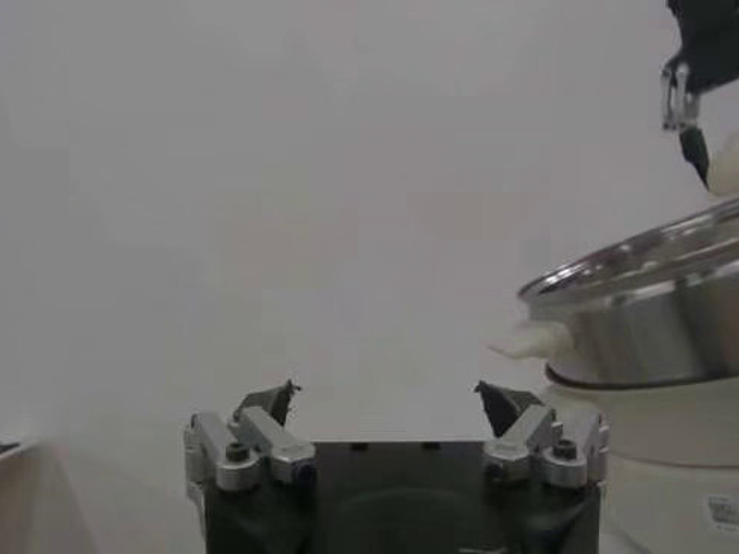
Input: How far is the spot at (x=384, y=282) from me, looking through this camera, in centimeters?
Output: 66.1 cm.
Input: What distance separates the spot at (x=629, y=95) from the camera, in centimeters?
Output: 60.6 cm.
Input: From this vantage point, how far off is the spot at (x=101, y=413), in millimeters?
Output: 713 mm.
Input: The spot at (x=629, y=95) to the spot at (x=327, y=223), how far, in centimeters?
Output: 40.6 cm.
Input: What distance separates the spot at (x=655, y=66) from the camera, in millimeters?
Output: 594 mm.
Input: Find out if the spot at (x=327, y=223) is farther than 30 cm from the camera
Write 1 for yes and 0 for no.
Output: 1
